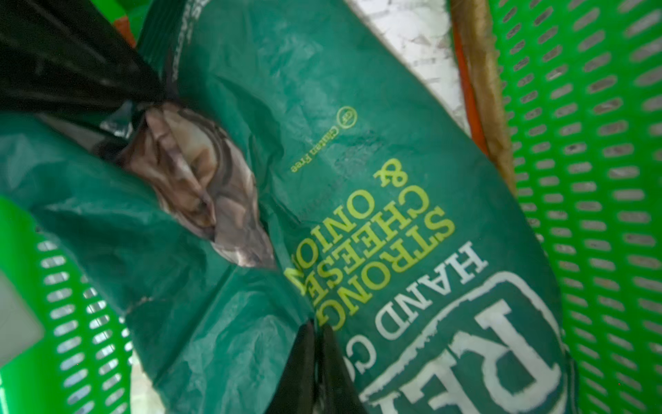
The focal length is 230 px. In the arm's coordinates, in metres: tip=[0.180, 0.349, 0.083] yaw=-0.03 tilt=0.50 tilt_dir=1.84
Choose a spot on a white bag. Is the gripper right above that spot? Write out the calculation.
White bag: pixel (412, 35)
Going straight down, the gripper lands at: (326, 314)
Gap right in the picture ~ 0.043 m
Gap up in the picture ~ 0.133 m
Picture right, in the arm's axes = (cos(yaw), sin(yaw)) = (cos(-0.03), sin(-0.03)) = (1.000, -0.030)
Picture up, in the arm's axes = (-sin(yaw), cos(yaw)) = (0.030, 1.000)
Move = gap right * picture right + gap up * picture up = 0.043 * (1.000, -0.030) + 0.133 * (0.030, 1.000) = (0.047, 0.132) m
Target = tip + move = (0.180, 0.349) + (0.047, 0.132) = (0.227, 0.481) m
Distance to move = sqrt(0.047**2 + 0.132**2) = 0.140 m
Lined up (within 0.02 m)? 0.140 >= 0.02, so no
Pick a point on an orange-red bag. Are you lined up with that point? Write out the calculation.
Orange-red bag: pixel (465, 90)
Going straight down, the gripper lands at: (326, 314)
Gap right in the picture ~ 0.072 m
Gap up in the picture ~ 0.107 m
Picture right, in the arm's axes = (cos(yaw), sin(yaw)) = (cos(-0.03), sin(-0.03)) = (1.000, -0.030)
Picture up, in the arm's axes = (-sin(yaw), cos(yaw)) = (0.030, 1.000)
Move = gap right * picture right + gap up * picture up = 0.072 * (1.000, -0.030) + 0.107 * (0.030, 1.000) = (0.075, 0.105) m
Target = tip + move = (0.180, 0.349) + (0.075, 0.105) = (0.255, 0.454) m
Distance to move = sqrt(0.075**2 + 0.105**2) = 0.129 m
Lined up (within 0.02 m)? 0.129 >= 0.02, so no
